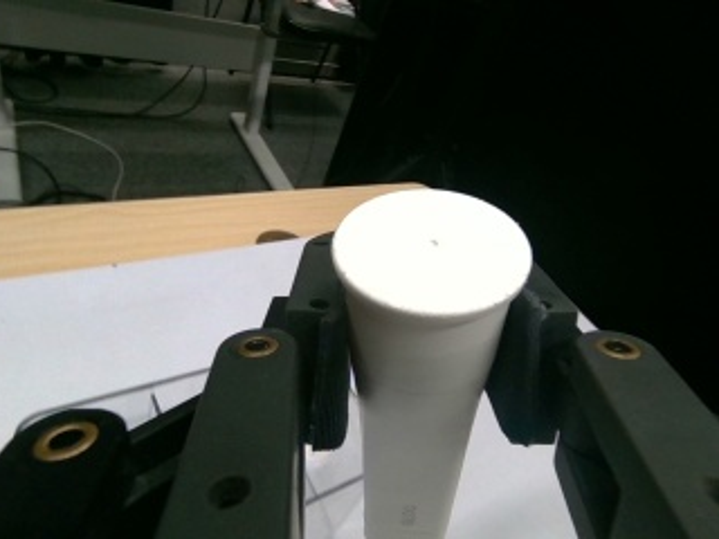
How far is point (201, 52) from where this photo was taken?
1.551 metres

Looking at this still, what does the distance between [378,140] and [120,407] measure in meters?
1.178

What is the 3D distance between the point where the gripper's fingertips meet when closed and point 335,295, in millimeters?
29

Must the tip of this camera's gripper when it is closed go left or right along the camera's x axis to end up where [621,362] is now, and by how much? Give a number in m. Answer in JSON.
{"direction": "right", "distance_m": 0.025}

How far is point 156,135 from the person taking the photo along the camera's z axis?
64.23 inches

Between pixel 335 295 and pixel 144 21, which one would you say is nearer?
pixel 335 295

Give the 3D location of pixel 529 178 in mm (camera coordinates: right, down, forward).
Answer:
(347, -186, 984)

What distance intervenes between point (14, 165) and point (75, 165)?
14.5 centimetres

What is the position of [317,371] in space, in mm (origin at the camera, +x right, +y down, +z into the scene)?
(-7, 17, 82)

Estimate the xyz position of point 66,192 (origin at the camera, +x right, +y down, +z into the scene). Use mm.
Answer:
(-768, -203, 1298)

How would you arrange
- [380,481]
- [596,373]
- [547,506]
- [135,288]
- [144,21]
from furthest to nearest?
[144,21], [135,288], [547,506], [380,481], [596,373]

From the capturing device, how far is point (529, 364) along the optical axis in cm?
8.3

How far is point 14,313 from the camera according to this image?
30.5 cm

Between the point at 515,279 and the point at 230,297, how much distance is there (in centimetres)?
31.0

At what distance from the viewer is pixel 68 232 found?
39.3cm

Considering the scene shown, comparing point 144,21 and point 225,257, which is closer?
point 225,257

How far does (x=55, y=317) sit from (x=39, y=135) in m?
1.434

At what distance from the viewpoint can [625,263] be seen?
0.814 m

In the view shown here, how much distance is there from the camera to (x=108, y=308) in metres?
0.328

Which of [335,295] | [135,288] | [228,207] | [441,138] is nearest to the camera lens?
[335,295]

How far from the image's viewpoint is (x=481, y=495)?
0.308 metres

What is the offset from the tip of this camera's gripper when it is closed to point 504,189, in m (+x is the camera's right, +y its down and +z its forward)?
(0.300, -0.180, 0.930)

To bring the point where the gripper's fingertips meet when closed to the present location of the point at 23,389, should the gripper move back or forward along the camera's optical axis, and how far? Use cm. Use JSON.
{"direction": "forward", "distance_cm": 16.0}

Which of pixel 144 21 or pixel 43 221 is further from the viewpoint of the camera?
pixel 144 21

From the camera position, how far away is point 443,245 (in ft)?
0.282

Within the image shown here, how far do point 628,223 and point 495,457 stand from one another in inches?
24.89

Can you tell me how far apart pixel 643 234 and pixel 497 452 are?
61.6 cm
